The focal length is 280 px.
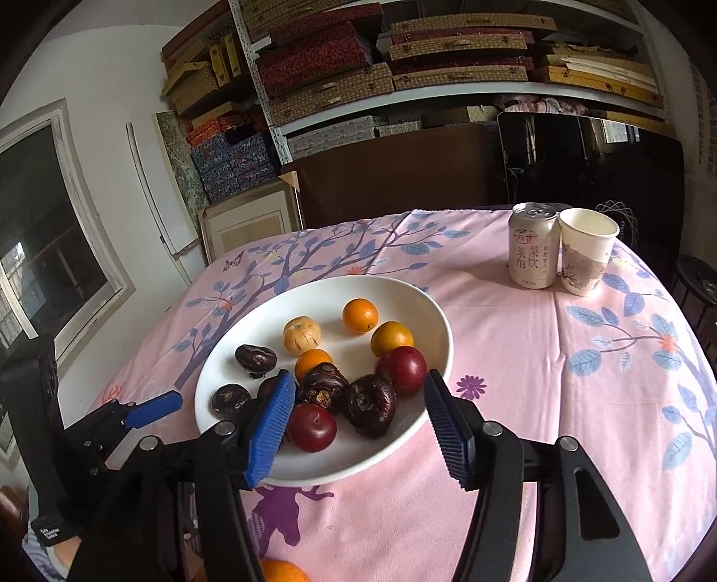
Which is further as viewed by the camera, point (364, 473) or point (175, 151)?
point (175, 151)

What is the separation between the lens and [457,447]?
0.073 metres

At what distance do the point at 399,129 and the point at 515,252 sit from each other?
3.076 ft

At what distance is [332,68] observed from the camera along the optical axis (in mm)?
735

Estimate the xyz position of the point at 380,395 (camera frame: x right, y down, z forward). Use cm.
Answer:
(1.4, 6.3, 18.6)

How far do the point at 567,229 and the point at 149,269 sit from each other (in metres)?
1.555

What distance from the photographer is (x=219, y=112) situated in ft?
3.601

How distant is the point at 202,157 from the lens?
1223mm

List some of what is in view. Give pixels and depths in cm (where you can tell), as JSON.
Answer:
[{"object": "paper cup", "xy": [585, 250], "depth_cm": 20.8}, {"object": "orange", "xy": [282, 572]}, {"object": "red fruit", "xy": [310, 426], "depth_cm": 17.7}, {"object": "white plate", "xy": [429, 314], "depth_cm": 25.9}, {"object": "drink can", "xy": [533, 244], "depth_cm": 24.9}]

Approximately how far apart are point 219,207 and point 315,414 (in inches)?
55.82

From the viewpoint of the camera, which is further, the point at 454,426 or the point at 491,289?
the point at 491,289

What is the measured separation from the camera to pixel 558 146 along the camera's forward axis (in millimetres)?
666

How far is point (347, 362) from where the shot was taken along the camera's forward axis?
267 mm

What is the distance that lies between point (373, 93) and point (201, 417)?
112.6cm

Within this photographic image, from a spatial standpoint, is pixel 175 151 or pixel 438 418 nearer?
pixel 438 418

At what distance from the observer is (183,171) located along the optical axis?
119.6 centimetres

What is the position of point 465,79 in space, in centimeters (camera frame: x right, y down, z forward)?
(38.9, -83.7, 71.0)

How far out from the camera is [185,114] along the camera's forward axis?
1.054 metres
